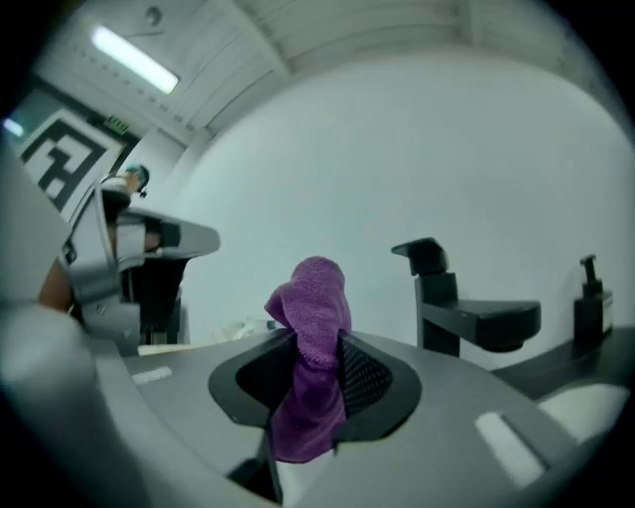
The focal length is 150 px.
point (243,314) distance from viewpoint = 0.332 metres
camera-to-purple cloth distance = 0.100 metres
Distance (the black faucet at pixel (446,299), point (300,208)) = 0.318 metres
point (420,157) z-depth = 0.242 metres
